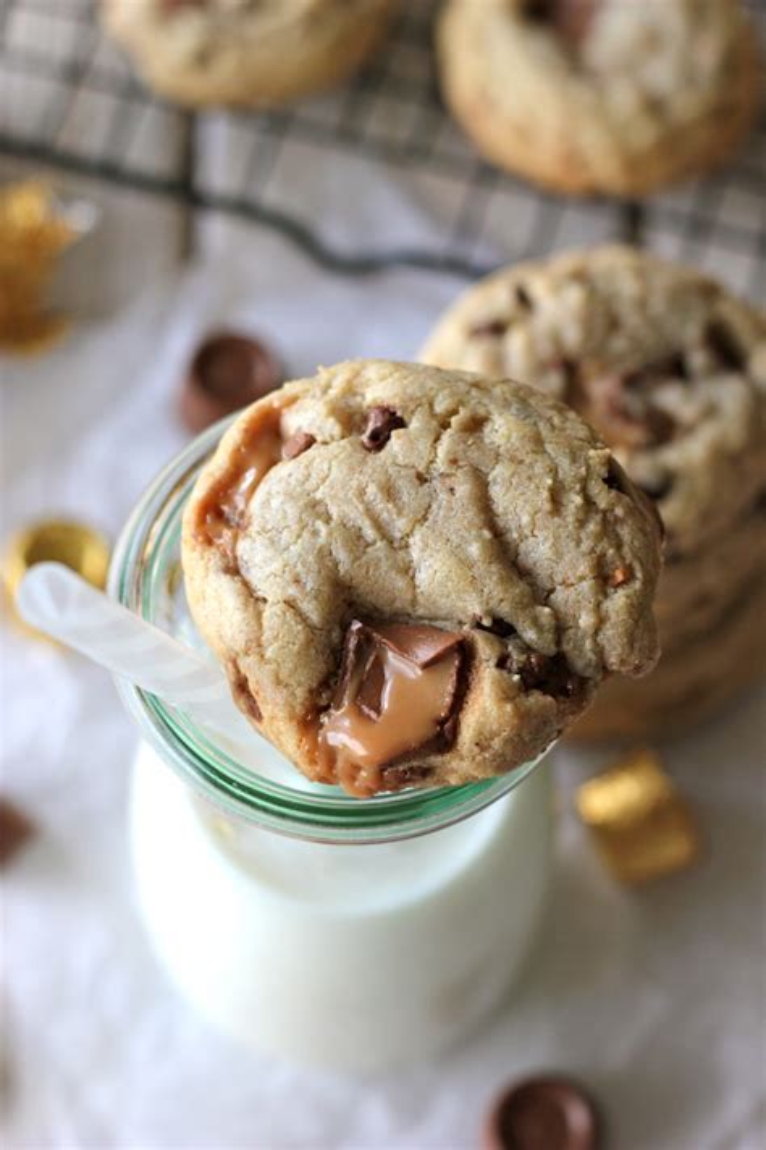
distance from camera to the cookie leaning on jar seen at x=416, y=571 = 31.3 centimeters.
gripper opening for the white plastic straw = 0.9 centimeters.
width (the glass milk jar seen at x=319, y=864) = 7.7 centimeters.
